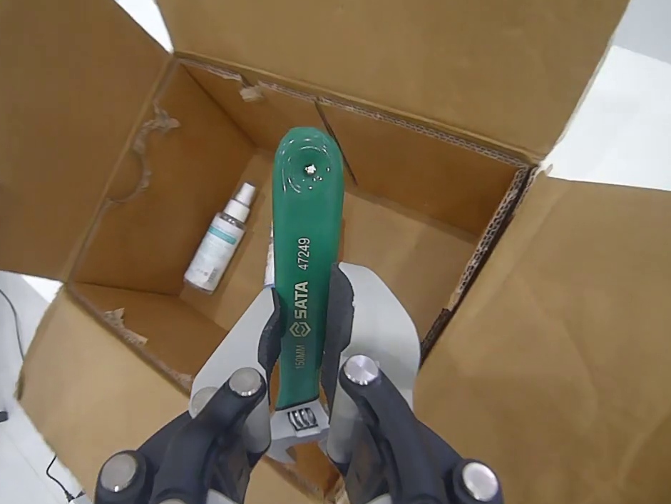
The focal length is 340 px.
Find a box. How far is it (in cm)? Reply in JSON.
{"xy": [186, 143], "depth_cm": 34.5}
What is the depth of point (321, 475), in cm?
23.0
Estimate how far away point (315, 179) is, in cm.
10.7
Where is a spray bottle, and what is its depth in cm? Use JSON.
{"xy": [219, 238], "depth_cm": 40.5}
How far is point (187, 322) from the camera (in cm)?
38.5
